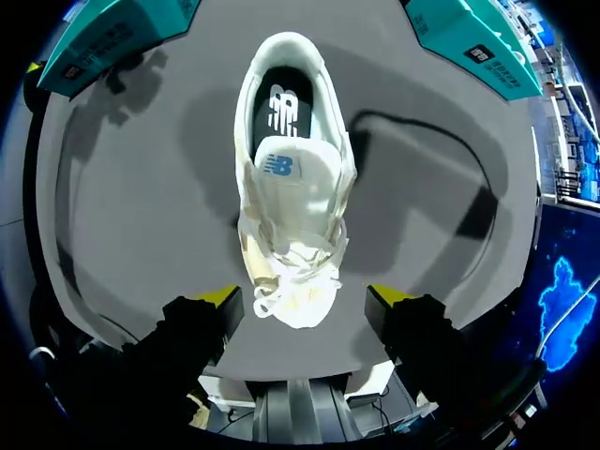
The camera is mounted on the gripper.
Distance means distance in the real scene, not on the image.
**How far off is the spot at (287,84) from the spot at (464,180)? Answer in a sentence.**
That's roughly 0.315m.

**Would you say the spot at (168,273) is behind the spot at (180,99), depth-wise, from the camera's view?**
Yes.

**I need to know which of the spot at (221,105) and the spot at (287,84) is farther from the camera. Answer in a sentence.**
The spot at (221,105) is farther.

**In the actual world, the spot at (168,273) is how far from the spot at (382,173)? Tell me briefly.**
Around 0.324m.

